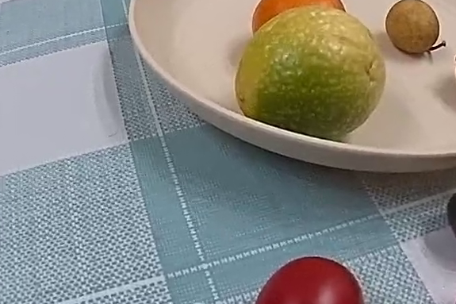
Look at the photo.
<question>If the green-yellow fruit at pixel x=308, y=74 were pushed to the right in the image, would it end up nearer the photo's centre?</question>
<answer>No.</answer>
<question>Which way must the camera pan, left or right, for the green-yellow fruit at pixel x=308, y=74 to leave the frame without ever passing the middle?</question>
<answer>Left.</answer>
